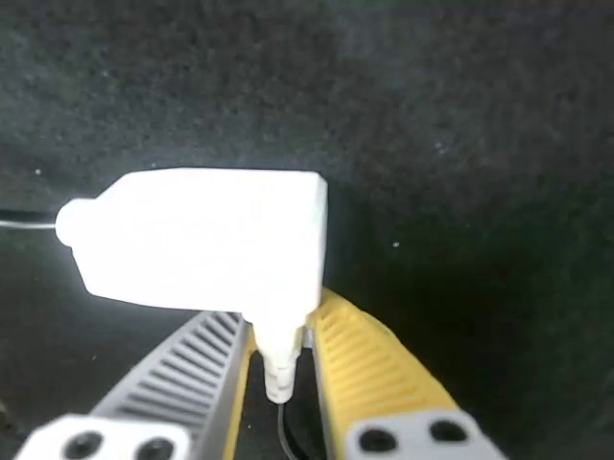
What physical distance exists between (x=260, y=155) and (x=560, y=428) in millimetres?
124

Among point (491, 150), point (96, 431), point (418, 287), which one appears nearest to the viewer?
point (96, 431)

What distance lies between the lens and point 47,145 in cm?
11.6

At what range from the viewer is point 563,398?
12.9cm

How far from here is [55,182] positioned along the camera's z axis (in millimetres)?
121

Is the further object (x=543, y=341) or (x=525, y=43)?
(x=543, y=341)

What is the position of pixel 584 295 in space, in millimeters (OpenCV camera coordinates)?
(74, 18, 112)

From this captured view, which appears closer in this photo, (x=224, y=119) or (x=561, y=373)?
(x=224, y=119)

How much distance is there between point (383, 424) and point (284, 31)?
0.263 feet

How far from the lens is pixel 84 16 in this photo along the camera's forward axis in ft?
0.320

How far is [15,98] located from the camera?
0.111 metres

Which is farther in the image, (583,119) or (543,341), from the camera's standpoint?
(543,341)

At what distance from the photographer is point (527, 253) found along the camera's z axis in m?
0.109

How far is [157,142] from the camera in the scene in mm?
111

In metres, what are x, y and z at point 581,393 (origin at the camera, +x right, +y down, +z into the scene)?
(0.083, 0.049, 0.127)

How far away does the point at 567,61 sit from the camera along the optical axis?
0.289ft

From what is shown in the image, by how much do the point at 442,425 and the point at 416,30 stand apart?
0.076 meters

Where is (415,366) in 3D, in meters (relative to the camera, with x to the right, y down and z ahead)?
(0.025, 0.030, 0.094)

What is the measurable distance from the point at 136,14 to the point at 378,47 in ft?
0.174

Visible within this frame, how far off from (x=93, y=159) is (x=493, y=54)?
9.9 cm

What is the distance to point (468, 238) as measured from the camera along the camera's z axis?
0.110 m

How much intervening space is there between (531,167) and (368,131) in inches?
1.47

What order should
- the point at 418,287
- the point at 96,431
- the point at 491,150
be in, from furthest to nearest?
the point at 418,287 → the point at 491,150 → the point at 96,431
